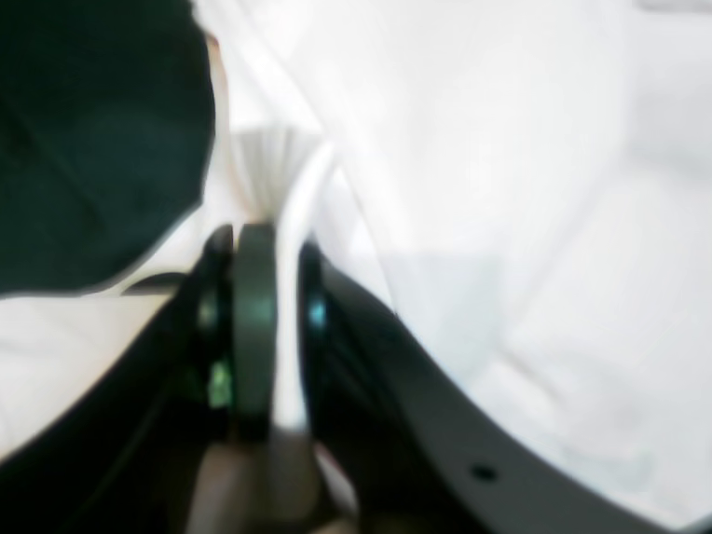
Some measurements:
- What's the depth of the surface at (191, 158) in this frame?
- 17.3 cm.
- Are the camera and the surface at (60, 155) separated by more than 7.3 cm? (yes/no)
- Yes.
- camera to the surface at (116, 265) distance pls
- 17.8 cm, roughly.
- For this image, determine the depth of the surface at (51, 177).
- Somewhere near 17.1 cm.
